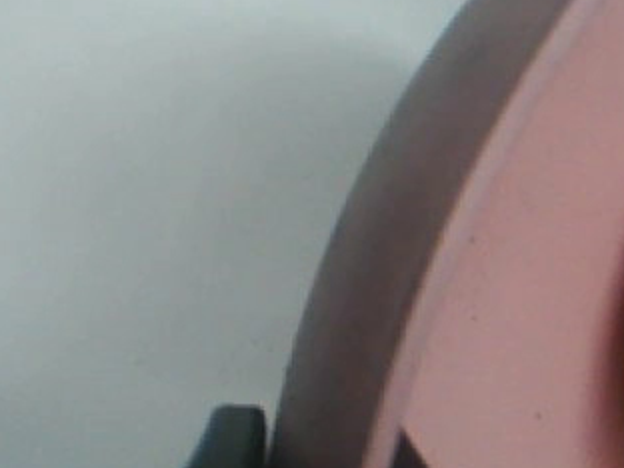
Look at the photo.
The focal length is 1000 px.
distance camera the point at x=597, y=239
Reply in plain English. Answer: The depth is 14.3 centimetres.
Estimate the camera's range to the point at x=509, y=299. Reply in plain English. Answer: Roughly 13.3 centimetres.
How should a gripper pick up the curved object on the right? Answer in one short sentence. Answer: Pinch it gently by its raised rim and keep it steady as you lift.
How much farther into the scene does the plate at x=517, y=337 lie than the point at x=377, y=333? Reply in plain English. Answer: Roughly 4.8 centimetres.
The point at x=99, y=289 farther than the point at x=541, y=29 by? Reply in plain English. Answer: The point at x=99, y=289 is 16.0 centimetres farther back.
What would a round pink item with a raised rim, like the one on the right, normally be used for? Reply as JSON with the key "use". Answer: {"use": "holding or serving food"}
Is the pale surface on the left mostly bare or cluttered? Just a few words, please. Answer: Mostly bare
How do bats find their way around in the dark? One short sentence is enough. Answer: Many bats make high-pitched calls and listen for the echoes.
